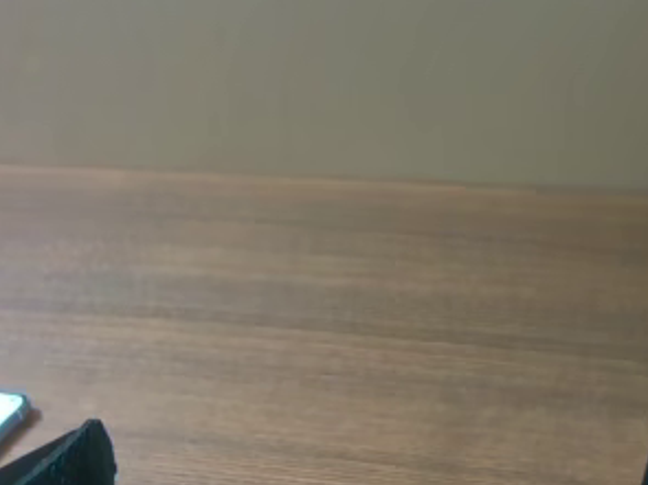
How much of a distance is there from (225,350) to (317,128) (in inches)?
10.61

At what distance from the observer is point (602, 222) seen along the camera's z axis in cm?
54.5

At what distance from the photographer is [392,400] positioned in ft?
1.271

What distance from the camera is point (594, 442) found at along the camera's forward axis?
13.48 inches

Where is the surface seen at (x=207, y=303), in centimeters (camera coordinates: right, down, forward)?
(-7.3, 4.0, 49.3)

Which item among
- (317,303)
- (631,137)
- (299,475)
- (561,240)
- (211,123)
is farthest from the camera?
(211,123)

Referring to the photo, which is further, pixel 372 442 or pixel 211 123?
pixel 211 123

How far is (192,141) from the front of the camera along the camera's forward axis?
69.2cm

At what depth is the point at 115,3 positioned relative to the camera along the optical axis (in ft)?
2.118

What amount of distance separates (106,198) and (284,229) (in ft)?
0.584

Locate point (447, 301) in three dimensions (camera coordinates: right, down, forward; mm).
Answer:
(82, 39, 467)

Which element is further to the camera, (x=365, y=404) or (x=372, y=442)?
(x=365, y=404)

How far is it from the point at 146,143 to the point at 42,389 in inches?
12.85

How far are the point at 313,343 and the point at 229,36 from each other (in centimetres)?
31.3

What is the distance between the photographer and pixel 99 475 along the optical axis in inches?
3.95

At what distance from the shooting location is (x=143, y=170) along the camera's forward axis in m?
0.718

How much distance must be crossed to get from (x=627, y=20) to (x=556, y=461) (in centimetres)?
36.8

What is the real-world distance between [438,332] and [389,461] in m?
0.109

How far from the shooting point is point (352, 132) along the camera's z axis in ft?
2.111

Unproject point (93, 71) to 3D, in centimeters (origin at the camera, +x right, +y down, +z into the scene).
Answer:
(-20.3, -15.6, 68.4)

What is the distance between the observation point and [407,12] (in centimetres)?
57.7

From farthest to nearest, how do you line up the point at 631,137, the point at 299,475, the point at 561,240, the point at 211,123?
1. the point at 211,123
2. the point at 631,137
3. the point at 561,240
4. the point at 299,475

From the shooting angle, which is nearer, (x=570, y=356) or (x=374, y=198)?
(x=570, y=356)
